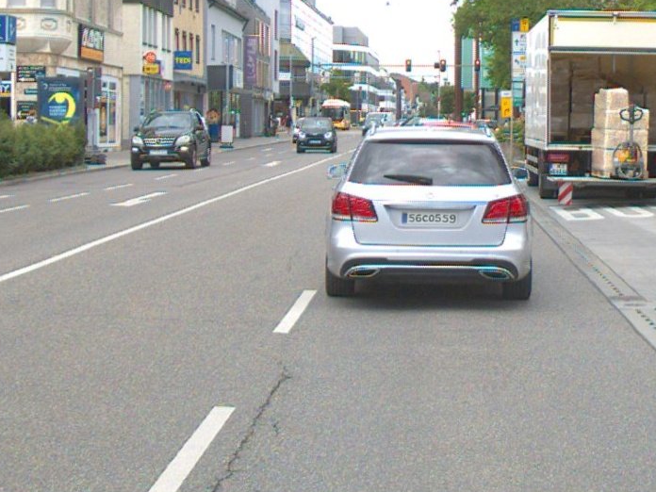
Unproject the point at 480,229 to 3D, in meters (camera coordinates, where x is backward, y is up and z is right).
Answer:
(-12.31, 0.13, 1.23)

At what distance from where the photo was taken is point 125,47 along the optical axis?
2711 inches

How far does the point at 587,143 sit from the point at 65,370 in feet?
67.6

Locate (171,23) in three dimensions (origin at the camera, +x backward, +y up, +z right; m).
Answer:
(-76.77, 10.67, -7.88)

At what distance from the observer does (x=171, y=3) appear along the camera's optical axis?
75673mm

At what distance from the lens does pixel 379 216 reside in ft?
40.5

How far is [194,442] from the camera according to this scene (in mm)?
7506

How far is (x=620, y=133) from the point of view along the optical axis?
2703 cm

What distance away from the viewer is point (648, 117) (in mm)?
27048

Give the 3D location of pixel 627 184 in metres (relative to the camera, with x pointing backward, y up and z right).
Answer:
(-28.07, 1.09, 5.57)

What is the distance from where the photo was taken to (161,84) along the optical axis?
74618 mm

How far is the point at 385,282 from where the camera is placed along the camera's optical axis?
12478 mm

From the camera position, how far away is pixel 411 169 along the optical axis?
14359mm
